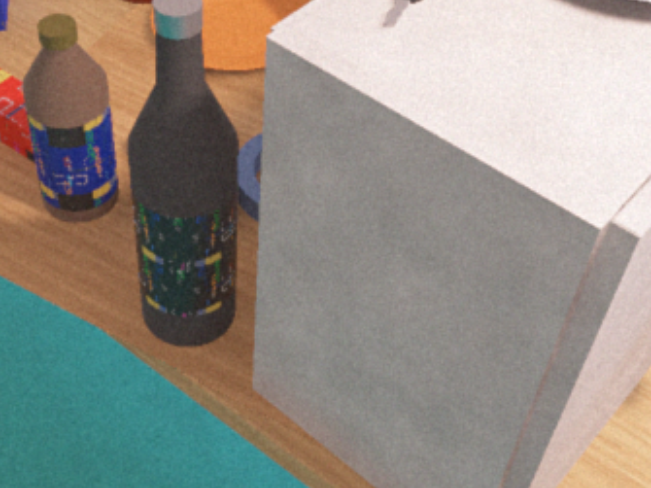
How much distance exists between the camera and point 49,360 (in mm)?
1584

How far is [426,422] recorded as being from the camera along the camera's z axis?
63.7 centimetres

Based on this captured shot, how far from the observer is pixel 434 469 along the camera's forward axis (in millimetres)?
663

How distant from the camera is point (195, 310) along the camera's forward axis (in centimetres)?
76.1

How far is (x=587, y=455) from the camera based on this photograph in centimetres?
76.4

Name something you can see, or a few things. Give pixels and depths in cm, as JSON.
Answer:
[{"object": "bottle", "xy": [183, 185], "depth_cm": 65.9}]

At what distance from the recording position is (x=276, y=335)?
2.306 ft

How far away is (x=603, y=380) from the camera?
0.62 m

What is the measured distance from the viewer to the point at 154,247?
713 millimetres
